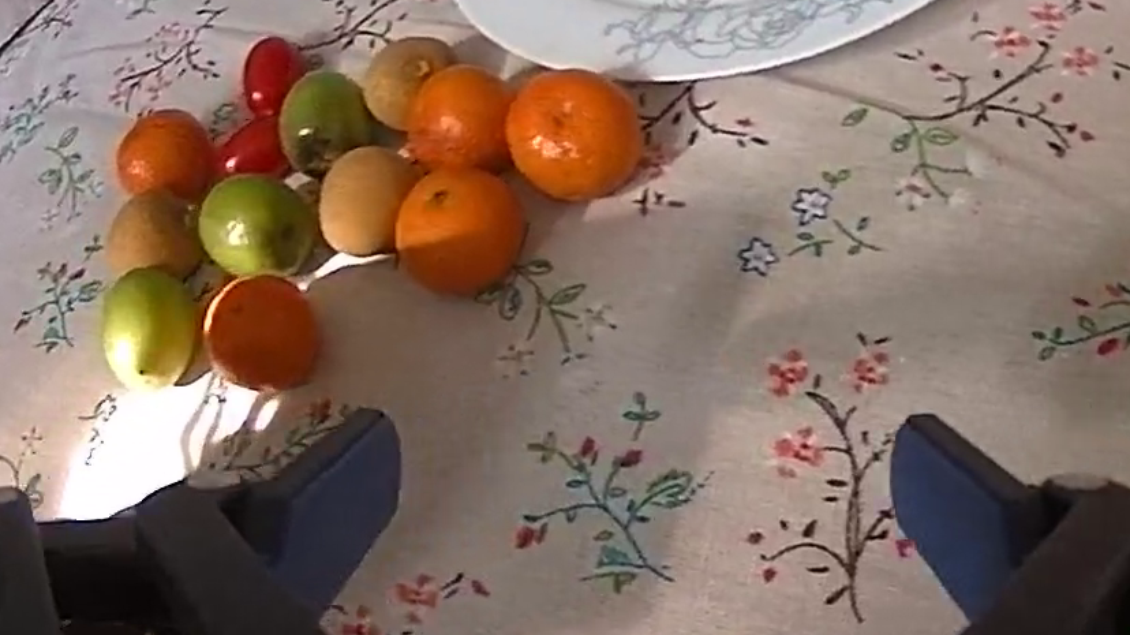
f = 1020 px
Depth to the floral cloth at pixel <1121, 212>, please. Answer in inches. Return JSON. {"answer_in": 8.6}
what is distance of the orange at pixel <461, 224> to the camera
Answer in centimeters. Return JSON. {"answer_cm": 23.8}
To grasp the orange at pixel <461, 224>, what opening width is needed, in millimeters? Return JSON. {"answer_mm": 31}
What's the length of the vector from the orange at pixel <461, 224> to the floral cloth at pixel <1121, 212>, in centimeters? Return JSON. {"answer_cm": 15.6}
